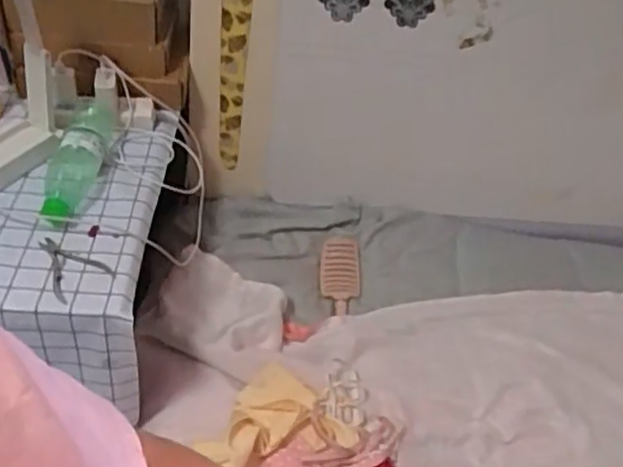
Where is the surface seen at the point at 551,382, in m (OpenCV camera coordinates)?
(0.379, 0.236, 1.082)

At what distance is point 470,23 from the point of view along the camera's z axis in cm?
109.6

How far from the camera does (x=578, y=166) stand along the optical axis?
4.355 ft

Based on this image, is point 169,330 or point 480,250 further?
point 480,250

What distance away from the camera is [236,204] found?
1253 millimetres

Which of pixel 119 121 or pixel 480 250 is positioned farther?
pixel 480 250

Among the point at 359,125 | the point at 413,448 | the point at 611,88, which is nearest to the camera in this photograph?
the point at 413,448

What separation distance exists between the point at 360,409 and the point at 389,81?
0.57 metres

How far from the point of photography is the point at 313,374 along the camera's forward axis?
1.02m

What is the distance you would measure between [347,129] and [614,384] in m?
0.66

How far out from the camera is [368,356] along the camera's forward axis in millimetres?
1095

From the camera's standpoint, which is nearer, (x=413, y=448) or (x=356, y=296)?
(x=413, y=448)

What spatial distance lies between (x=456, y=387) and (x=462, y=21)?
587 millimetres

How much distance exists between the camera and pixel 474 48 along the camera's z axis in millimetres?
1121

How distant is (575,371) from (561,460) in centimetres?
15.3

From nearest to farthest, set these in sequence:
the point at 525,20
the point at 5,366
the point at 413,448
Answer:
the point at 5,366
the point at 413,448
the point at 525,20

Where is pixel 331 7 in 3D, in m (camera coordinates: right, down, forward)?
(0.032, -0.359, 1.088)

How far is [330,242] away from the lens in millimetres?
1226

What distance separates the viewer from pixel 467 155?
135.2 cm

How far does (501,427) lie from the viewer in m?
1.04

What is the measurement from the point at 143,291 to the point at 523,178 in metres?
0.77

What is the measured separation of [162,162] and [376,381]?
47.4 cm

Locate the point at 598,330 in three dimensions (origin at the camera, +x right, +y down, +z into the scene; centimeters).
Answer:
(47.6, 16.1, 113.7)
